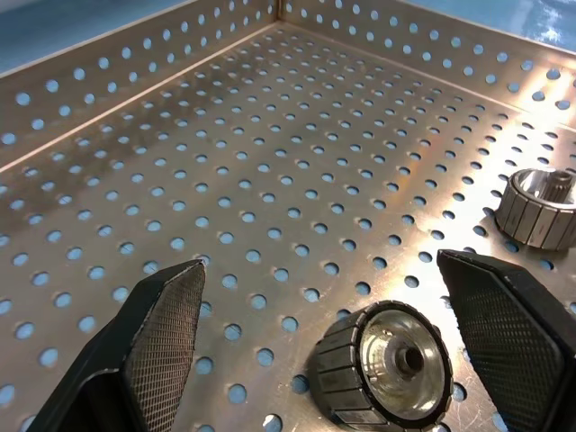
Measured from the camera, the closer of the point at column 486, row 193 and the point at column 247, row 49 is the point at column 486, row 193.
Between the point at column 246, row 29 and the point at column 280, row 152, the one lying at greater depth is the point at column 246, row 29.
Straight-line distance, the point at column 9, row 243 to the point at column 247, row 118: 14 centimeters.
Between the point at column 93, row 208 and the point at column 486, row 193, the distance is 21 centimeters.
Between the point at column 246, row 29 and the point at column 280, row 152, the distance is 15 centimeters.
